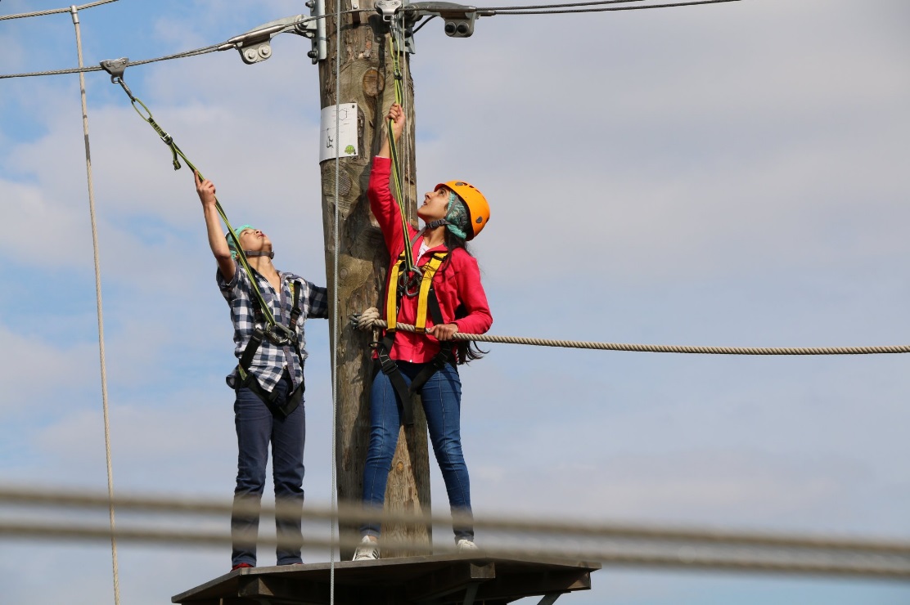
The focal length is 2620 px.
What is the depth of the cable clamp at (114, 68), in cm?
1307.0
